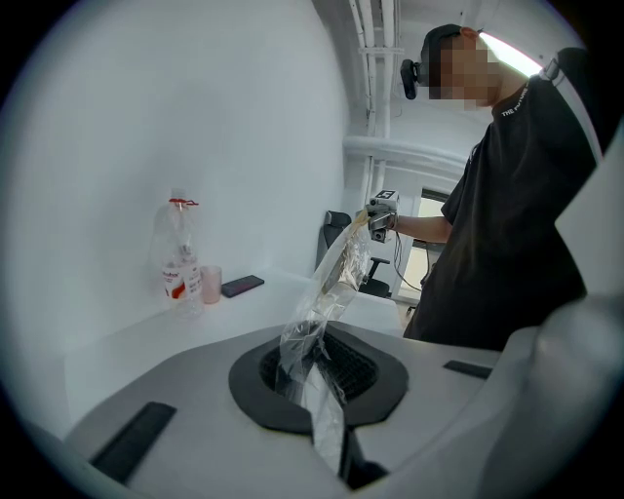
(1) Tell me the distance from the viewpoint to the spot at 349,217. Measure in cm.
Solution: About 170.4 centimeters
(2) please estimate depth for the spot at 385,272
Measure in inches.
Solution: About 84.9 inches
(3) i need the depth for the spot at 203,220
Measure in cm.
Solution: About 35.0 centimeters
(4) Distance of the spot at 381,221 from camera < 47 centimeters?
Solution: Yes
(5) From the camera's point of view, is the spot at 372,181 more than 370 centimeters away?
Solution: No
